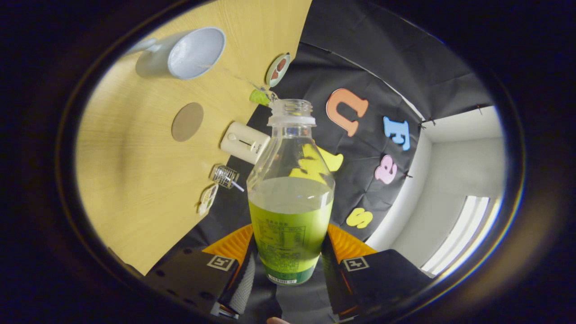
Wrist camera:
the point at 384,80 distance from viewpoint - 74.2 cm.
the uncapped bottle at 290,198 distance from viewpoint - 8.8 cm.
the round coaster at 187,121 distance from viewpoint - 26.1 cm.
the point at 355,196 distance from viewpoint - 92.2 cm.
the point at 400,204 distance from viewpoint - 109.8 cm.
the point at 374,87 distance from viewpoint - 77.7 cm.
the point at 189,206 camera depth - 45.1 cm.
